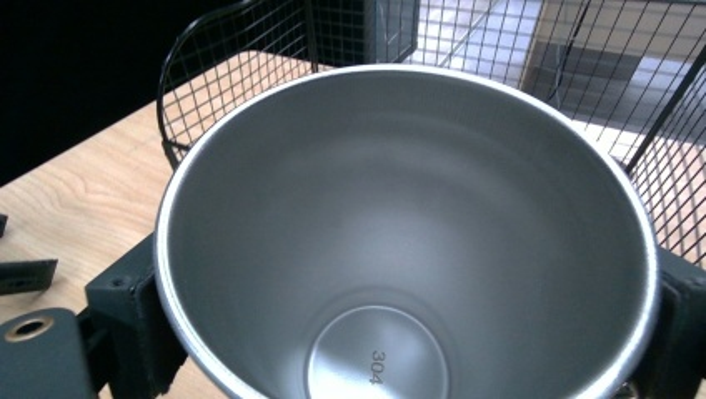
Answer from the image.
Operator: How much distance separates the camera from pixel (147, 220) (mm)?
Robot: 341 mm
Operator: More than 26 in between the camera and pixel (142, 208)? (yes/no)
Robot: no
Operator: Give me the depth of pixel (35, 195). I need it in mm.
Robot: 375 mm
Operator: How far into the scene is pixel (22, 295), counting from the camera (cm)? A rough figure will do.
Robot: 29 cm
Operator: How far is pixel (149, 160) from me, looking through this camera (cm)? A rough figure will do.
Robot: 41 cm
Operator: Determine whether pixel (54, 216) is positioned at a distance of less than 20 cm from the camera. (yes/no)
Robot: no
